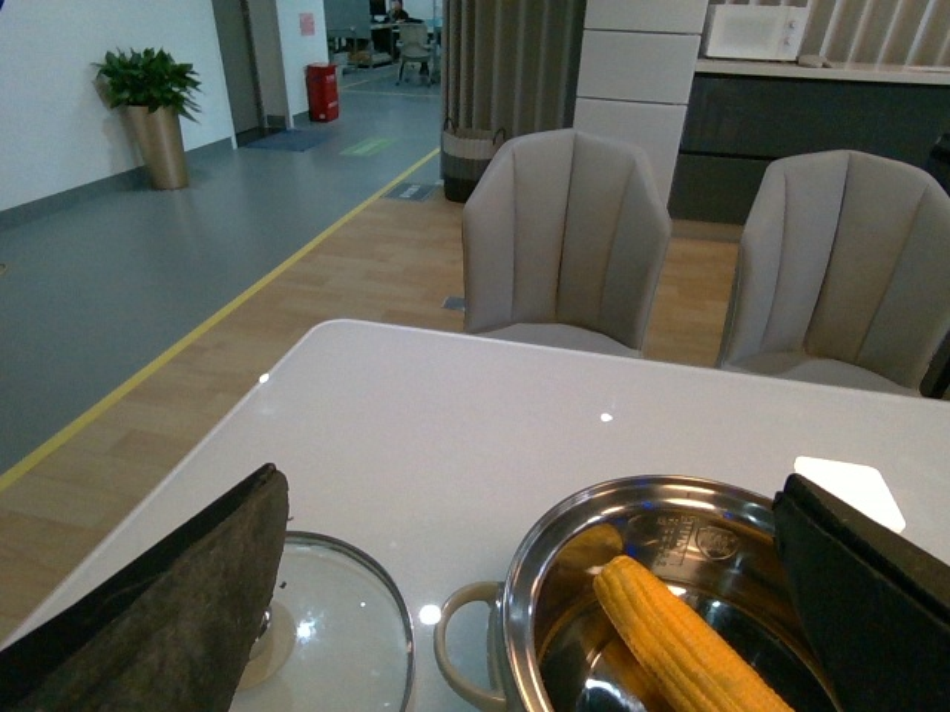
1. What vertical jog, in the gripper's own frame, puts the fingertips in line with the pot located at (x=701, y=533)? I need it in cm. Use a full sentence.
The gripper's vertical error to the pot located at (x=701, y=533), expressed in its own frame, is 22.4 cm down.
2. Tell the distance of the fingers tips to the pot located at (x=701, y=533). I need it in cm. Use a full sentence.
The distance separating the pot located at (x=701, y=533) from the fingertips is 33.5 cm.
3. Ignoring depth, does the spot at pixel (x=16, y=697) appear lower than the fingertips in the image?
Yes.
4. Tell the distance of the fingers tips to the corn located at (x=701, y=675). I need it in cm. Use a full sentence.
The distance separating the corn located at (x=701, y=675) from the fingertips is 29.7 cm.
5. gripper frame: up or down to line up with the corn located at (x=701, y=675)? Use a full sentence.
To aim directly at the corn located at (x=701, y=675), the end effector must shift, in its own frame, down.
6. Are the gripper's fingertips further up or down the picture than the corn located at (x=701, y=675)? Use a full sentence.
The gripper's fingertips are further up in the picture.
